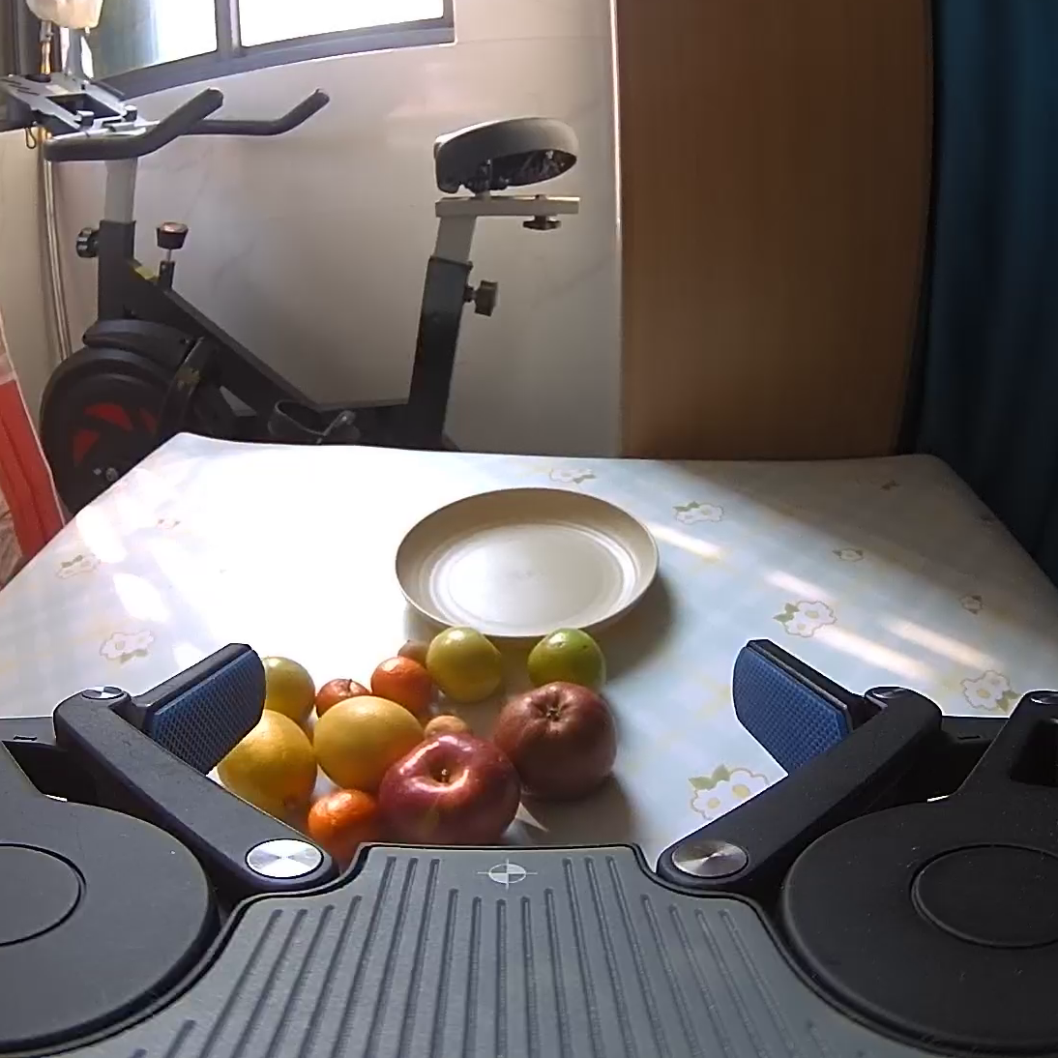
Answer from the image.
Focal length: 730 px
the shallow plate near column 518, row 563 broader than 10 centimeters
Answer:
Yep.
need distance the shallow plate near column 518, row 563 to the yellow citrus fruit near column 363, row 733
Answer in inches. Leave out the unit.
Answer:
9.0
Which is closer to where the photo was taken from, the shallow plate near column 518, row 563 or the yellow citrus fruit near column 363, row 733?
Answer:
yellow citrus fruit
